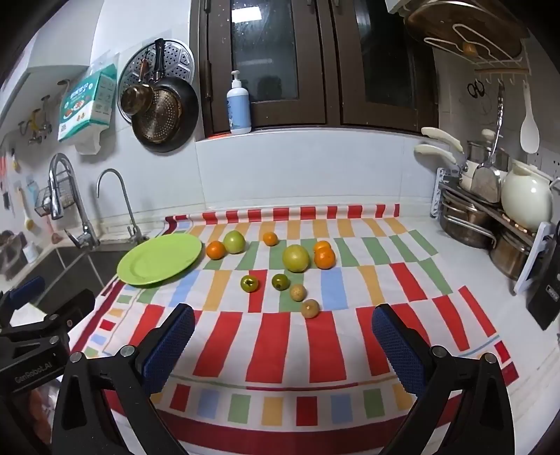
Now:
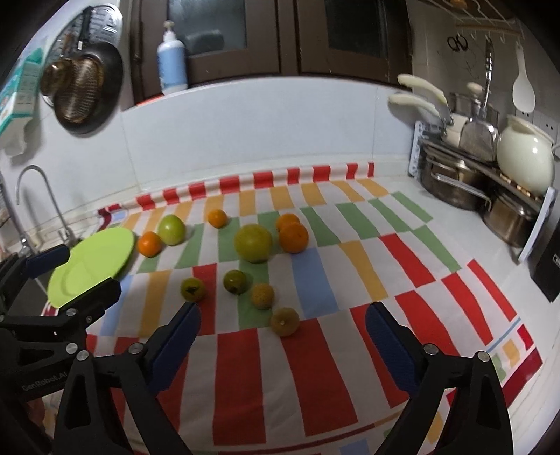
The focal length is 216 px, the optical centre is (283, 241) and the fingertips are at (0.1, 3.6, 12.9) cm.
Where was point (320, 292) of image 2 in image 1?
[337, 295]
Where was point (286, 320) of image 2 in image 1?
[311, 306]
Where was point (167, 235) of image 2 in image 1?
[231, 246]
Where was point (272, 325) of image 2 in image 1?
[301, 310]
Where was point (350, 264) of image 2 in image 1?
[362, 280]
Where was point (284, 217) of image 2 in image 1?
[320, 243]
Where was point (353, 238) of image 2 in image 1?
[369, 263]
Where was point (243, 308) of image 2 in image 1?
[283, 299]
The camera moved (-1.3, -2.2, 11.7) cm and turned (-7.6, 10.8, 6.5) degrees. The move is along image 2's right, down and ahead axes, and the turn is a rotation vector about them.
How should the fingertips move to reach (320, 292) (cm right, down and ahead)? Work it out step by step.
Match in image 1: (337, 295)
Lens distortion: too large to triangulate
Estimated depth ≈ 24.1 cm
Right of the camera ≈ 4.3 cm
Down from the camera ≈ 5.9 cm
From the fingertips = (right, down, depth) − fingertips = (4.3, 5.9, 24.1) − (0.1, 3.6, 12.9) = (4.2, 2.3, 11.2) cm
If I closed now, would that point be between the fingertips? no
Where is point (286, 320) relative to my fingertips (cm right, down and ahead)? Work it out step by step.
Match in image 1: (311, 306)
Lens distortion: small
With the camera's turn undone = (311, 306) rotated by (7.6, -10.8, -6.5) degrees = (275, 274)
Shift in y = 274 − 320 = -46 px
Pixels from centre = 274 − 241 = 33 px
Depth = (focal length × move down − pixels from centre × move ahead) / shift = (216 × (-2.2) − 33 × 11.7) / (-46) = (-475.2 − 386.1) / (-46) = -861.3 / (-46) = 18.7 cm
Right of the camera ≈ 0.3 cm
Down from the camera ≈ 7.2 cm
From the fingertips = (right, down, depth) − fingertips = (0.3, 7.2, 18.7) − (0.1, 3.6, 12.9) = (0.2, 3.6, 5.8) cm
If I closed now, would that point be between the fingertips? no
